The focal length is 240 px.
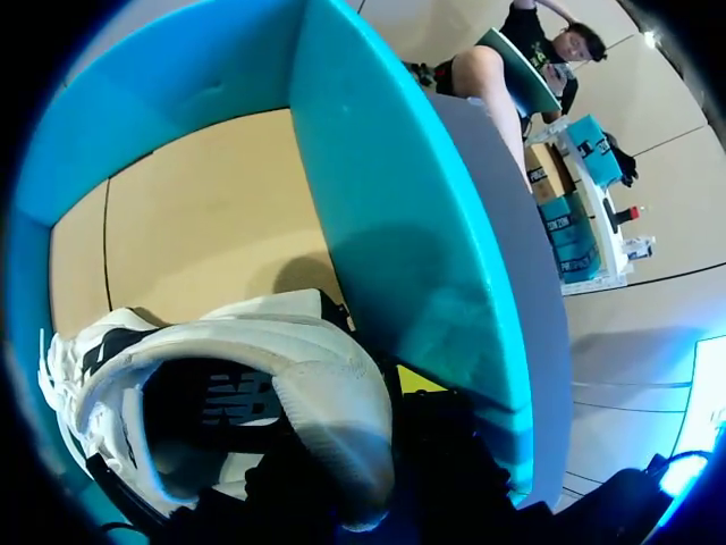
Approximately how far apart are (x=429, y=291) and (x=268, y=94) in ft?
0.713

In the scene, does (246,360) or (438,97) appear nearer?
(246,360)

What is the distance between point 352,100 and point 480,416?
0.424 ft

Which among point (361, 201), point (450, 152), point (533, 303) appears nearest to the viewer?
point (450, 152)

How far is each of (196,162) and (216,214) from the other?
0.059 meters

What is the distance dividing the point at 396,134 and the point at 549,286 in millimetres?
331

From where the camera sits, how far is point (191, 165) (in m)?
0.141

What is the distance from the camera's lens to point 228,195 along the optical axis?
0.153 m

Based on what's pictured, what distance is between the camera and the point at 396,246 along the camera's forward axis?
3.48 inches

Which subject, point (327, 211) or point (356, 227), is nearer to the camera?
point (356, 227)

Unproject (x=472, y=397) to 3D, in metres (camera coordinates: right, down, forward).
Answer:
(0.032, 0.040, 0.070)

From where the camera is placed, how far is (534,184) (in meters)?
0.915

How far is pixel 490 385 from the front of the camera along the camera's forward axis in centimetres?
6.1

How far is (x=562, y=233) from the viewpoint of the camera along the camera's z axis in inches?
35.33

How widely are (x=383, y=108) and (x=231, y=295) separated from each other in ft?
0.497

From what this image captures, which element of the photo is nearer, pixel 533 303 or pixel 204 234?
pixel 204 234

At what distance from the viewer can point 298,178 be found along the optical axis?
0.174 metres

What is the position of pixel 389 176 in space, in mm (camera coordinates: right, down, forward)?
(4, -35, 76)

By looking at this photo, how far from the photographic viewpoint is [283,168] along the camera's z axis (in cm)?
17.0

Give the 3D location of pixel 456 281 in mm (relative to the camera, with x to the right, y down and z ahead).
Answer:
(22, 0, 64)

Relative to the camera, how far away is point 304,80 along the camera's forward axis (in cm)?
11.8

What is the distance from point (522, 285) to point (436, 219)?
25.3cm

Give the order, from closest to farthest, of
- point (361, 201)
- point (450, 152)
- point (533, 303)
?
point (450, 152) → point (361, 201) → point (533, 303)
